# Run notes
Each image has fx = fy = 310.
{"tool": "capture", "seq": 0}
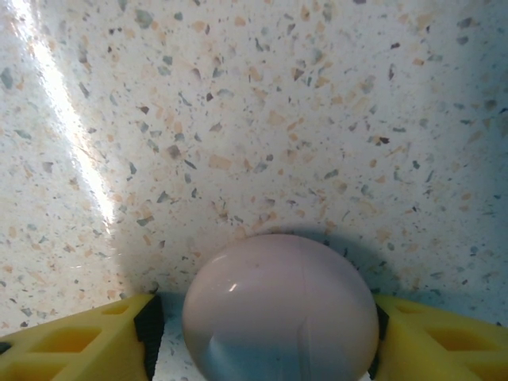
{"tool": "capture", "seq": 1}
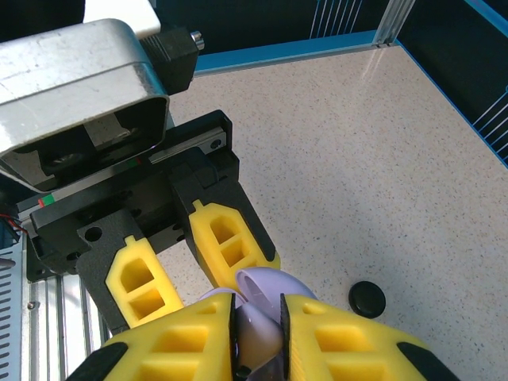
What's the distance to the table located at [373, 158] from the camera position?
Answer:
55.9 cm
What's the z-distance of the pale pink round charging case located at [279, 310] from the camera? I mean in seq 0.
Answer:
6.9 cm
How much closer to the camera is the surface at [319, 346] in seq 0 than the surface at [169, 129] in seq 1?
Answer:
7.2 cm
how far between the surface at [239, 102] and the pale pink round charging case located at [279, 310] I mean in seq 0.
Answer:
4.8 cm
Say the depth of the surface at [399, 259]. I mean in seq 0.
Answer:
8.6 cm
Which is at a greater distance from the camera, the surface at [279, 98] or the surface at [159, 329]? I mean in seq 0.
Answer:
The surface at [159, 329]
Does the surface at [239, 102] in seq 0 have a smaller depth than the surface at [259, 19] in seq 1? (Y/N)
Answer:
Y
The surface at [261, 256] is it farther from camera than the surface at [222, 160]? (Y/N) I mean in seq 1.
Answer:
N
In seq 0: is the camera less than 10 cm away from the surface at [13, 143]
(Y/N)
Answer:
Y
